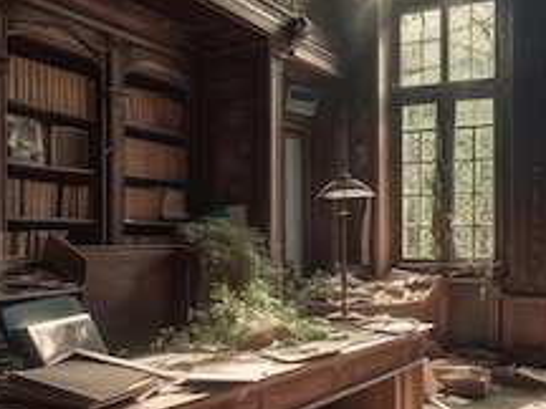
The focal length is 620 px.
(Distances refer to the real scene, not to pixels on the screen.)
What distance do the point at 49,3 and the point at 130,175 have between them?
1560 millimetres

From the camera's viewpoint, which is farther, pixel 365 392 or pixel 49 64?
pixel 49 64

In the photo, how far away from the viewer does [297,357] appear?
3.03m

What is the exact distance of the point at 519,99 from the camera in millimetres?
6361

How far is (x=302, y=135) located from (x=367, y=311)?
2.57 metres

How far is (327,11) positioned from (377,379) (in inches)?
208

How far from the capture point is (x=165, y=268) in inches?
208

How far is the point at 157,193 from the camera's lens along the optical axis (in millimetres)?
6207

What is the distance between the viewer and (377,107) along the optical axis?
745cm

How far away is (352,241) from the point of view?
25.2 feet

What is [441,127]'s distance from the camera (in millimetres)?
7288

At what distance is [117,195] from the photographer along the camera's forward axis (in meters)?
5.52

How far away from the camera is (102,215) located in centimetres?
546

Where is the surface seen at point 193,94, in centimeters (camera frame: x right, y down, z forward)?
(-74, -111, 650)

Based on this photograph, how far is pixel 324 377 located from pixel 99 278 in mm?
2242

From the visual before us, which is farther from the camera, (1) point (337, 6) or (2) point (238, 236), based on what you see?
(1) point (337, 6)

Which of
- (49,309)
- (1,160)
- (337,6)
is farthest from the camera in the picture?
(337,6)

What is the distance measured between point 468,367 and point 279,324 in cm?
308

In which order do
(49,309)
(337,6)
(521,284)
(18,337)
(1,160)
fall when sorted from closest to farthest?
(18,337) < (49,309) < (1,160) < (521,284) < (337,6)

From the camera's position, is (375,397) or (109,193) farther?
(109,193)

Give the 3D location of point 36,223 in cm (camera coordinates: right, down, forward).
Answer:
(-179, 15, 524)

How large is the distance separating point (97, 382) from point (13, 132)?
126 inches

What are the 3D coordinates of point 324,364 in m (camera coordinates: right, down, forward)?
(0.28, 0.80, 3.08)
